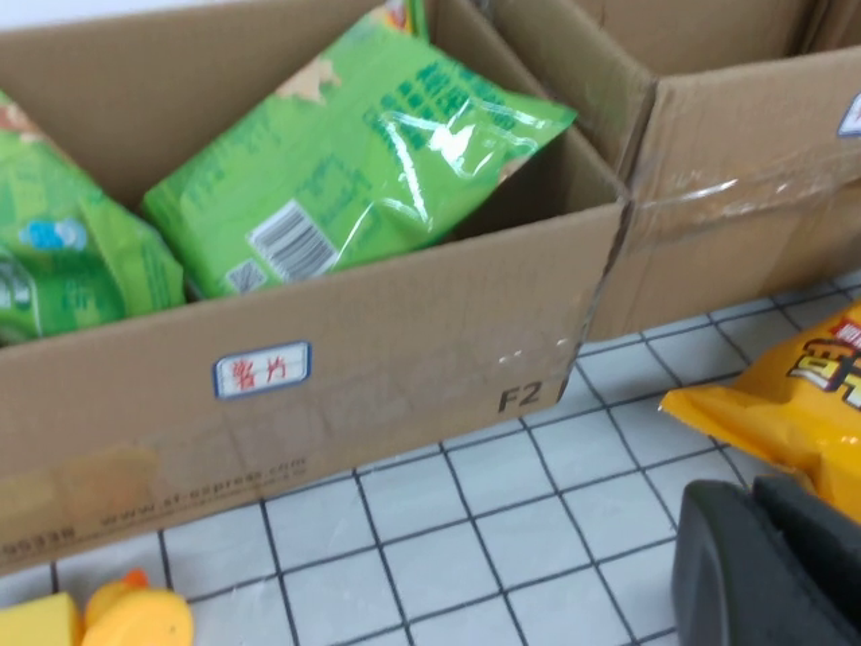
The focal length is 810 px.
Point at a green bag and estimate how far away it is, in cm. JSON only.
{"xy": [366, 158], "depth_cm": 36.7}
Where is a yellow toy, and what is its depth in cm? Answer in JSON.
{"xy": [129, 613], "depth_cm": 32.5}
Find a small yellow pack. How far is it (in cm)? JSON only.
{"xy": [790, 411], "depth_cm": 39.6}
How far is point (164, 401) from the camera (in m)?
0.311
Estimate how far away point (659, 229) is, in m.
0.415
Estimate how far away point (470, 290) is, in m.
0.336
